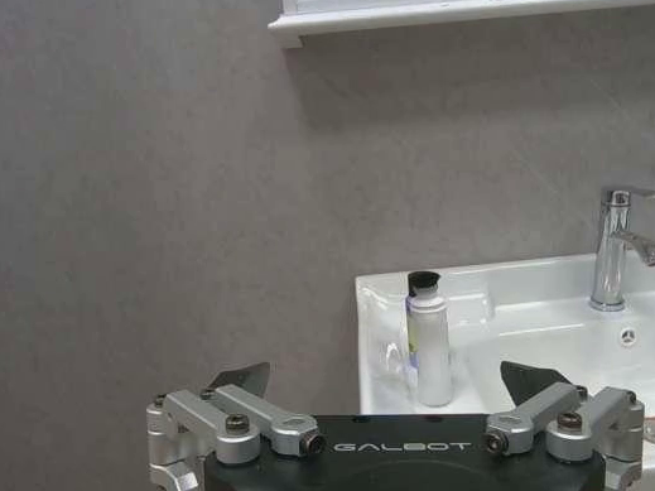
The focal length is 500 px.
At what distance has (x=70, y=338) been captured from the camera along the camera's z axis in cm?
88.4

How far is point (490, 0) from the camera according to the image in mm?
624

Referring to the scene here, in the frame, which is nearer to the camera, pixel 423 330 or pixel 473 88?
pixel 423 330

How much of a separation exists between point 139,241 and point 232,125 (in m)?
0.248

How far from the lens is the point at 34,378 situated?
0.904 meters

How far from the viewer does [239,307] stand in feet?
2.814

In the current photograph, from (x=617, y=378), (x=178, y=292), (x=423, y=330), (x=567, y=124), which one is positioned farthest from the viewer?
(x=178, y=292)

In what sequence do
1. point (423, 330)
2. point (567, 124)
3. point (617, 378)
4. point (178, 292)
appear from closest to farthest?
point (423, 330) → point (617, 378) → point (567, 124) → point (178, 292)

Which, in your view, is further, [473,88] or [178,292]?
[178,292]

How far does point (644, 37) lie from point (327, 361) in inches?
28.59

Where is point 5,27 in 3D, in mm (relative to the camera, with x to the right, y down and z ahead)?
(-475, -323, 773)

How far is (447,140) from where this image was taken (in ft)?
2.550

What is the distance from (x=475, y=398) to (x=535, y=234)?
1.205ft

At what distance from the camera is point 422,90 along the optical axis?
76.2cm

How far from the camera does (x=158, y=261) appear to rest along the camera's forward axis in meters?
0.845

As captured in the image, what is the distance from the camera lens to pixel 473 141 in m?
0.775

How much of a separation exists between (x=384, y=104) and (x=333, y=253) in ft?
0.822

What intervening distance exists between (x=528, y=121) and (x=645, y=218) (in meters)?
0.263

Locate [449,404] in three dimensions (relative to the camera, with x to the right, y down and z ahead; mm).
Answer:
(135, 175, 534)

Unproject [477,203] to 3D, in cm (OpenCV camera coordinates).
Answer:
(24.5, -6.8, 79.7)

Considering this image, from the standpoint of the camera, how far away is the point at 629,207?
0.694m

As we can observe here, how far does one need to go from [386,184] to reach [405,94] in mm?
142
